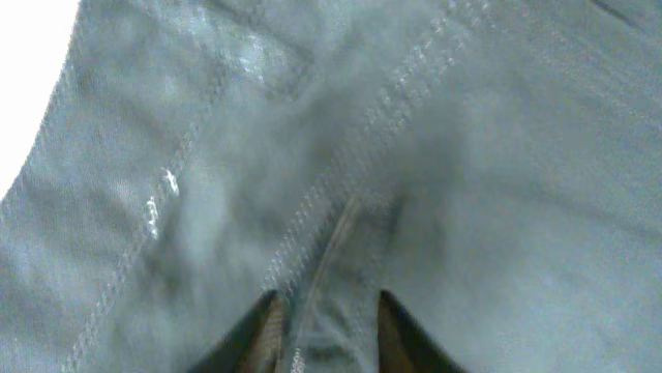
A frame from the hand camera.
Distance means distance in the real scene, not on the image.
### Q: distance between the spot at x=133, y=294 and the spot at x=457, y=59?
Estimated: 0.150 metres.

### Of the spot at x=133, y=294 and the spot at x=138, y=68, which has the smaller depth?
The spot at x=138, y=68 is closer.

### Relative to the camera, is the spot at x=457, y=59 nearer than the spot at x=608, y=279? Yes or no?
yes

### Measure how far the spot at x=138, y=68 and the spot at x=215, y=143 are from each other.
It's about 0.033 metres.

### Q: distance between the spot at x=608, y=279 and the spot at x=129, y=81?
Best guess: 0.227 metres.

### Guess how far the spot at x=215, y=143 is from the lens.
0.115 metres or so.

